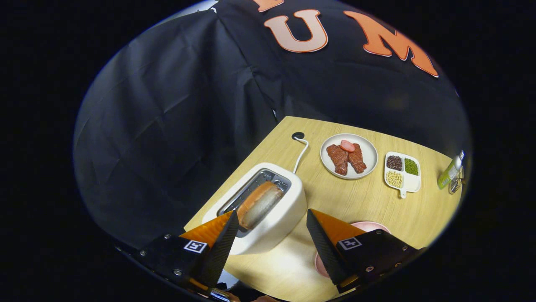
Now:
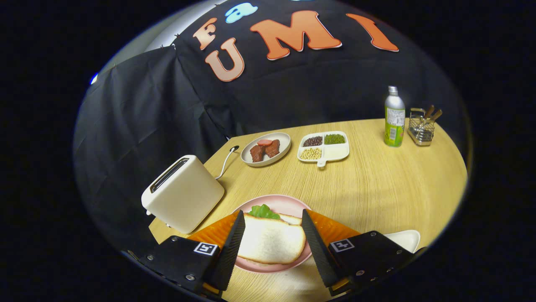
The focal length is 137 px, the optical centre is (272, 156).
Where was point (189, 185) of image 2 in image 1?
[289, 217]
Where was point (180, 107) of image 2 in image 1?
[222, 70]
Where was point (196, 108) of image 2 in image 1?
[242, 74]
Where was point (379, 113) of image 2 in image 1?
[438, 146]
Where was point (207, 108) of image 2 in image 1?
[256, 74]
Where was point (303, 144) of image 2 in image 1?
[387, 163]
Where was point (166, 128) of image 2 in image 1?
[201, 95]
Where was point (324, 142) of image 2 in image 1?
[404, 168]
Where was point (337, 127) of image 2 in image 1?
[410, 149]
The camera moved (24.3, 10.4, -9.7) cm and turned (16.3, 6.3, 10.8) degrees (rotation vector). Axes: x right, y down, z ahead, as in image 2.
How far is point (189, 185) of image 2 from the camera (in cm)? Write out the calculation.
Match in image 1: (289, 217)
Lens distortion: too large to triangulate
Depth ≈ 29.0 cm
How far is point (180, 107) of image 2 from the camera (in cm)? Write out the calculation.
Match in image 1: (222, 70)
Lens distortion: too large to triangulate
Depth ≈ 84.9 cm
